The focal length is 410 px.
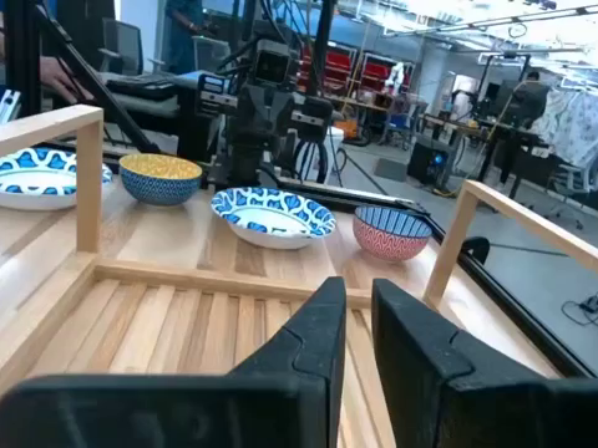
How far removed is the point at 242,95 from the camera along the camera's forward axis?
0.552 meters

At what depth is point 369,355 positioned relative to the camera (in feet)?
1.253

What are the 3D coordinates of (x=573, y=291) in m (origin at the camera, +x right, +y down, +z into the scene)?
(2.145, 0.530, 3.004)

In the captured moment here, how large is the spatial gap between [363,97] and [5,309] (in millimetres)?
5650

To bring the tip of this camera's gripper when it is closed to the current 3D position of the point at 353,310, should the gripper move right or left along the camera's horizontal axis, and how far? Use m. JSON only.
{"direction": "right", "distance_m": 0.045}

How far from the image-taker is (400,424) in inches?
3.15

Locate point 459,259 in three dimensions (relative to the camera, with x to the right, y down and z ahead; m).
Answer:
(0.268, 0.059, 0.658)

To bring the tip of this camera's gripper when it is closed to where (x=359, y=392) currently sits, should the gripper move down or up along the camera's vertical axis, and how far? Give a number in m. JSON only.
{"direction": "down", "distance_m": 0.122}

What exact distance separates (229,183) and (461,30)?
533.0 centimetres

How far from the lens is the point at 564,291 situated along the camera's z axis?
2.969 metres

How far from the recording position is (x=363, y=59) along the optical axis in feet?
17.940

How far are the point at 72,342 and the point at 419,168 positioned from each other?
17.549 feet

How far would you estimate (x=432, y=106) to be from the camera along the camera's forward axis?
5272 millimetres

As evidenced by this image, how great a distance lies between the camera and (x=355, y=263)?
0.578 meters

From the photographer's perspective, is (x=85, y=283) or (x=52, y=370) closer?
(x=52, y=370)

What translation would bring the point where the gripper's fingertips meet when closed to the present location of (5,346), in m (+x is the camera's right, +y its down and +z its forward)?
(-0.218, 0.065, 0.177)

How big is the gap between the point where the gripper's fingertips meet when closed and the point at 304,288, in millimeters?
343

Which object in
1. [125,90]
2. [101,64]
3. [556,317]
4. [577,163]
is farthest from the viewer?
[577,163]

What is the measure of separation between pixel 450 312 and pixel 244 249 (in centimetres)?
27.6

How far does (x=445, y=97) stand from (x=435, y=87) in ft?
0.701

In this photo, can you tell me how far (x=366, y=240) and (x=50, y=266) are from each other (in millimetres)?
386

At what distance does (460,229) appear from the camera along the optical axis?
43.2 cm

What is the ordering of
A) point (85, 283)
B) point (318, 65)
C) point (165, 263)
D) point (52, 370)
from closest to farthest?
point (52, 370) → point (85, 283) → point (165, 263) → point (318, 65)

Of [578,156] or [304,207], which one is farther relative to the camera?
[578,156]

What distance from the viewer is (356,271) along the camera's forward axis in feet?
1.812

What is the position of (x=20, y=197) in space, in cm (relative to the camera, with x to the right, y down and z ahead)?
(-33.6, -3.2, 50.3)

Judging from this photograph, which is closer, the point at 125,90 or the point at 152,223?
the point at 152,223
